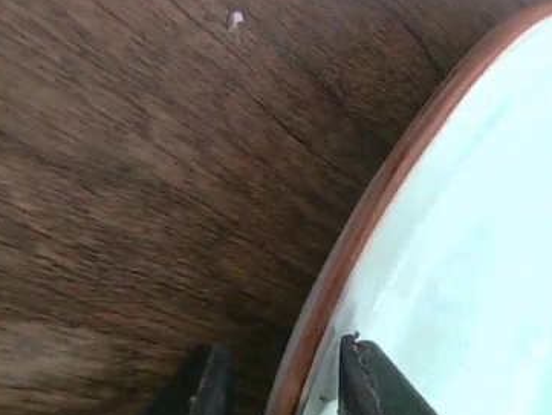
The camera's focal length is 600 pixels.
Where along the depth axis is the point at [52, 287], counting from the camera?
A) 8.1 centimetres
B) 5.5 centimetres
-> A
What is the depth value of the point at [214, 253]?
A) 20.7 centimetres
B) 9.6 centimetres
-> B
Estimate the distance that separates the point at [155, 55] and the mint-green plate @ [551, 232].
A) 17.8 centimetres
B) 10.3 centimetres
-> B
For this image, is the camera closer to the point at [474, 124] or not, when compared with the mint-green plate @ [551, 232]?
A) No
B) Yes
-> B
